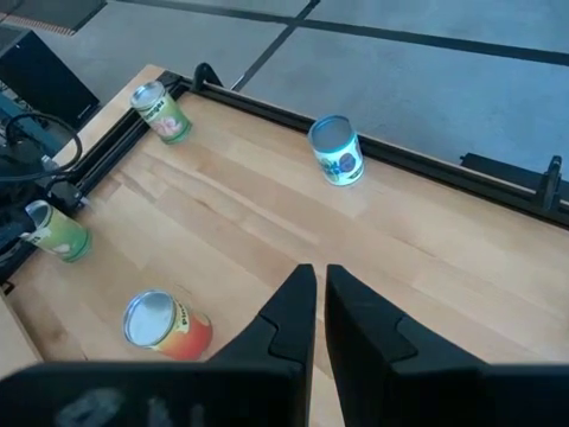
forward end effector travel left to the can @ column 170, row 330: 26.3 centimetres
sideways offset of the can @ column 170, row 330 from fingertips: left: 14.3 centimetres
Gripper-view vertical move to the can @ column 170, row 330: down
